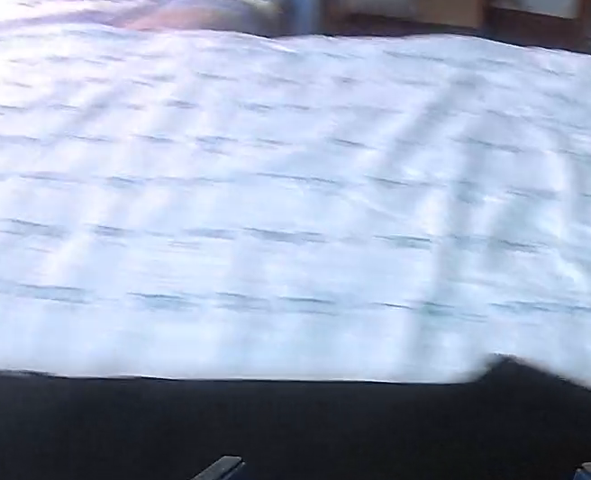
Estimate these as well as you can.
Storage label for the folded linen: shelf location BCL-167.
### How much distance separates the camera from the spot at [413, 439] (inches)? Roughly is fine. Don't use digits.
Eleven inches

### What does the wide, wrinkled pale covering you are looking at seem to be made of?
Thin fabric

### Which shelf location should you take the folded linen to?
BCL-167

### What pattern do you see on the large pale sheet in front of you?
It has rows of short, darker blue-green dashes running across it.

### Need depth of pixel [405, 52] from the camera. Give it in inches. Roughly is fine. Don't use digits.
Twenty-eight inches

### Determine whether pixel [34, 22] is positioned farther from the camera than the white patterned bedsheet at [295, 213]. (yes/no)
Yes

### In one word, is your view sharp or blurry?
Blurry

